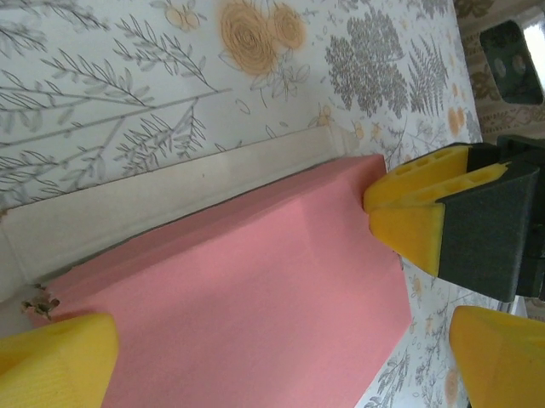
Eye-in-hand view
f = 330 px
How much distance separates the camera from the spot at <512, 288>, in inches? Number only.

5.5

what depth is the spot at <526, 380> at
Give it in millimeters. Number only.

66

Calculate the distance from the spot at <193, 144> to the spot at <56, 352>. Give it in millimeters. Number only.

109

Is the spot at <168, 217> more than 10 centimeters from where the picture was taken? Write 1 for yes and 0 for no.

1

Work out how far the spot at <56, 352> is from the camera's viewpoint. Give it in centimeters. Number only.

7.2

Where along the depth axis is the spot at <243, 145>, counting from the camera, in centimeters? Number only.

18.4

